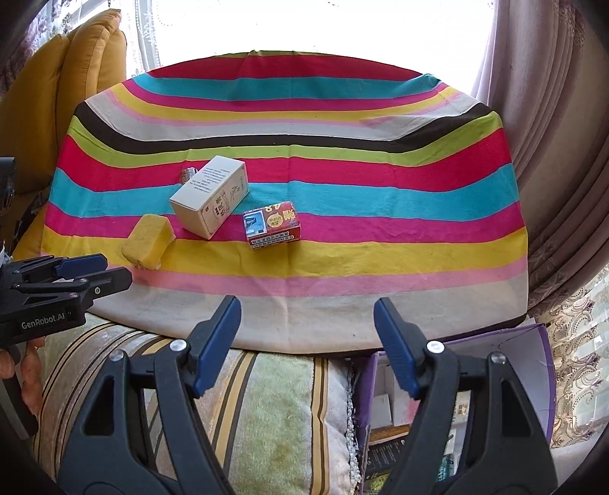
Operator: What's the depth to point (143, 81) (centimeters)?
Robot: 41.0 centimeters
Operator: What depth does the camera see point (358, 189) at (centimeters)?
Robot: 33.5 centimeters
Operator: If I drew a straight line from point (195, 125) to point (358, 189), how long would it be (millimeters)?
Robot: 400 millimeters
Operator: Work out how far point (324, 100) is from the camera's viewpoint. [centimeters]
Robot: 51.2 centimeters
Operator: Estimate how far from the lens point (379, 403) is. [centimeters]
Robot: 22.3 centimeters
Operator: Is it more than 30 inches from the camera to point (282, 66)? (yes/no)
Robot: no
